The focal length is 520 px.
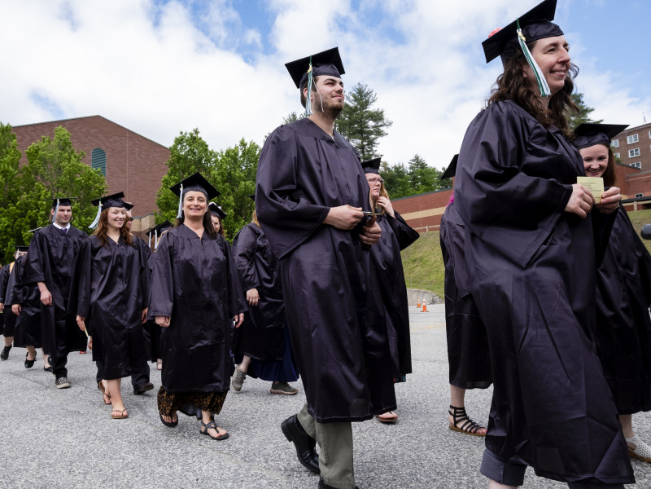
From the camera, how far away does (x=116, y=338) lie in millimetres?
4930

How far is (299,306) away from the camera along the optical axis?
8.12ft

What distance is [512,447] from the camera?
1873 mm

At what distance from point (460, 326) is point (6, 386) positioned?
19.2 feet

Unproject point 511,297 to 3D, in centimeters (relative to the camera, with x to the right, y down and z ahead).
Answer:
(66, 19, 184)

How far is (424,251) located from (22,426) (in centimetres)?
3356

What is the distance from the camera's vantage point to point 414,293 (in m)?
25.9

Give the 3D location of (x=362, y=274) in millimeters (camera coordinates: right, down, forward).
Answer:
(186, 149, 2613)

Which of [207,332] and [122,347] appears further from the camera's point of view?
[122,347]

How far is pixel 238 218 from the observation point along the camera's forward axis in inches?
1126

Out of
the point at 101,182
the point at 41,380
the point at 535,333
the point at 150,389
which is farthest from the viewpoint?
the point at 101,182

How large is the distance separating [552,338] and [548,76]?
1.12 metres

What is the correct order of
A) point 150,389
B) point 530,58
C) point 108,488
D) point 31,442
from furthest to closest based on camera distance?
point 150,389 → point 31,442 → point 108,488 → point 530,58

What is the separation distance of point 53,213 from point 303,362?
6411mm

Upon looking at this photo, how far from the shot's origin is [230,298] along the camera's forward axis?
448 cm

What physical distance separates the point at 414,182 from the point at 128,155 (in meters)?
34.3

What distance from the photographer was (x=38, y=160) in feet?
78.0

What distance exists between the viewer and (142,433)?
4.05 m

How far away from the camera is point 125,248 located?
17.6 ft

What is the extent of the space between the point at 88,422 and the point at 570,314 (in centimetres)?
414

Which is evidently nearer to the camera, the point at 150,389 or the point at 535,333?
the point at 535,333

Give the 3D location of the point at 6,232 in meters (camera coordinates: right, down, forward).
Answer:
(-13.47, -0.50, 21.92)

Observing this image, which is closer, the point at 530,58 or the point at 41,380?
the point at 530,58
